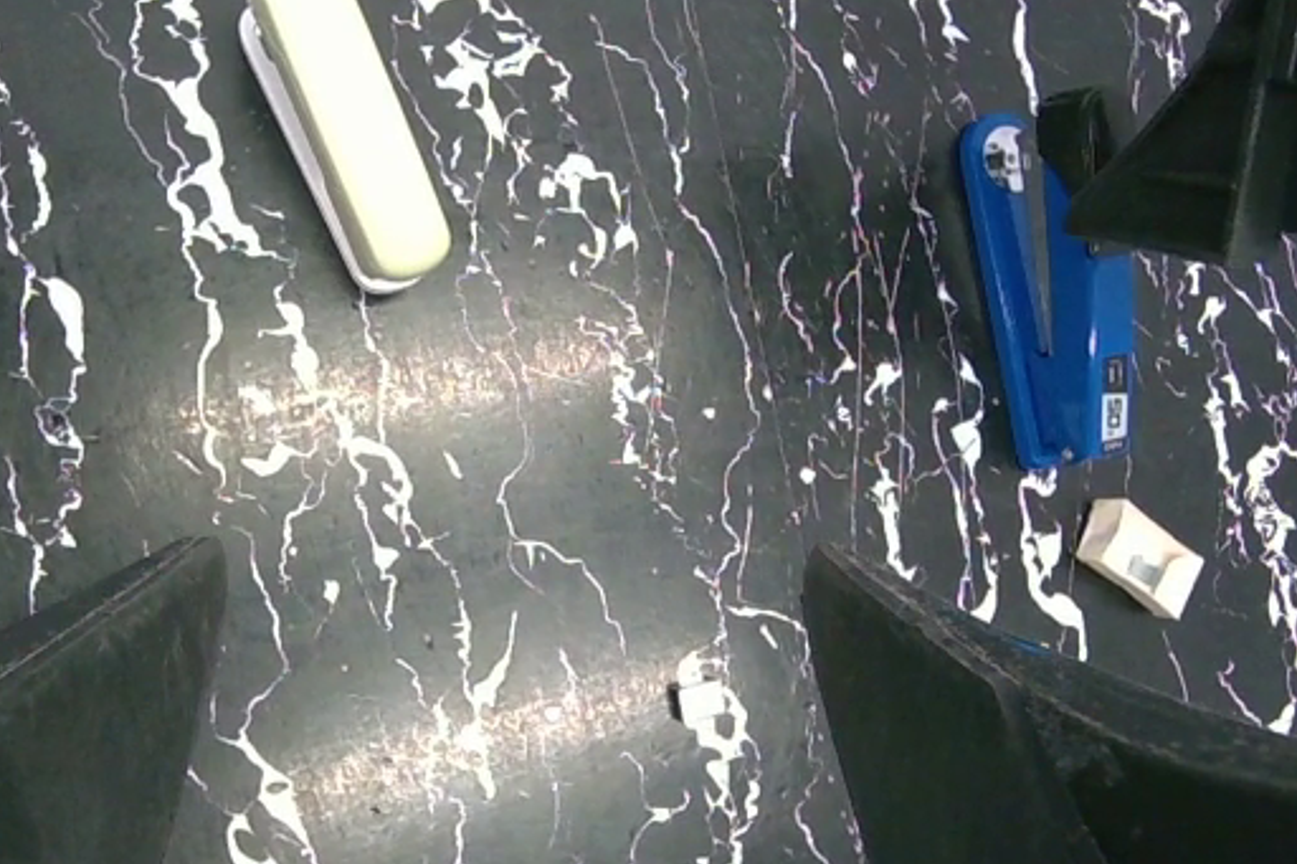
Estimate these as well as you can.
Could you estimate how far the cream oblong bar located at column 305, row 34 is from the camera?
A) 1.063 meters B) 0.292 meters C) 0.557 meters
B)
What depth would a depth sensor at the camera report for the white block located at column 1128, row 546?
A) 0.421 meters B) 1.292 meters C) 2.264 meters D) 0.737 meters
A)
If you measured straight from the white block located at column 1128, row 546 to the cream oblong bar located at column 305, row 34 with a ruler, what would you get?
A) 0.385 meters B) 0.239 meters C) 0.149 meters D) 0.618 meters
A)
